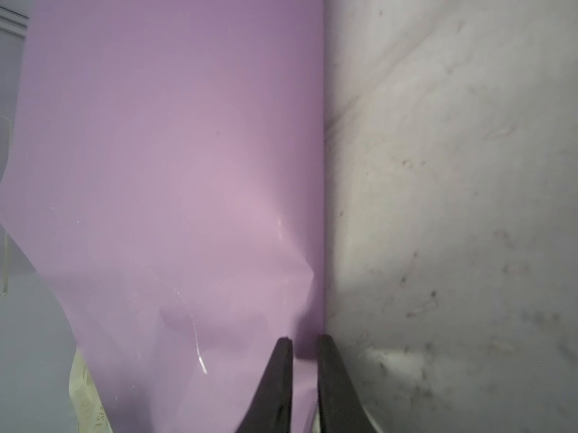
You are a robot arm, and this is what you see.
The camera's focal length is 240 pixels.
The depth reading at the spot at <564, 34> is 50 millimeters.
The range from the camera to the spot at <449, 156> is 66 millimeters.
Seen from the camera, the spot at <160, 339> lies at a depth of 152 millimeters.
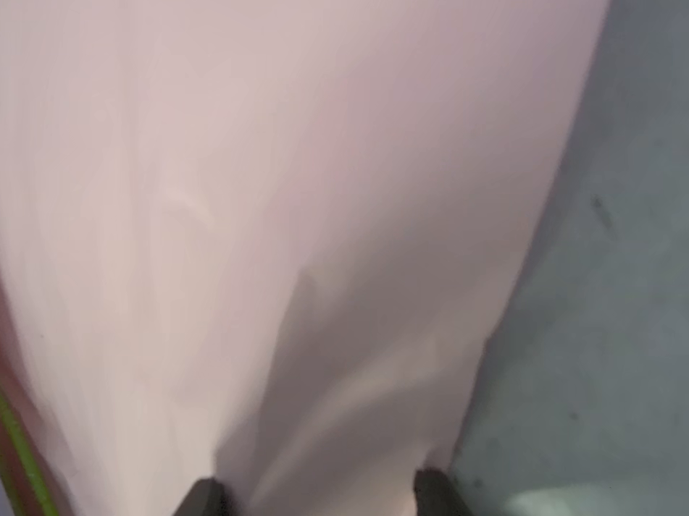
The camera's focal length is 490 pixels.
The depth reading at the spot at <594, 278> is 75 millimeters.
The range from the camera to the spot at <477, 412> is 92 millimeters.
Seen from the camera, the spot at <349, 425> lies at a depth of 109 millimeters.
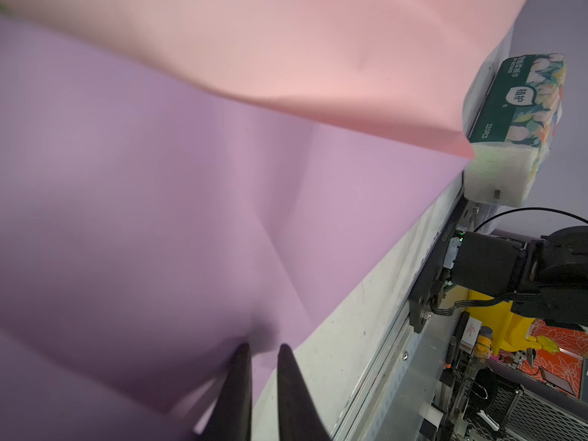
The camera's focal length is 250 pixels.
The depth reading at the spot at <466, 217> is 360 millimeters.
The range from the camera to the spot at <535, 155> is 267 millimeters.
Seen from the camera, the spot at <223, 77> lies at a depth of 52 millimeters.
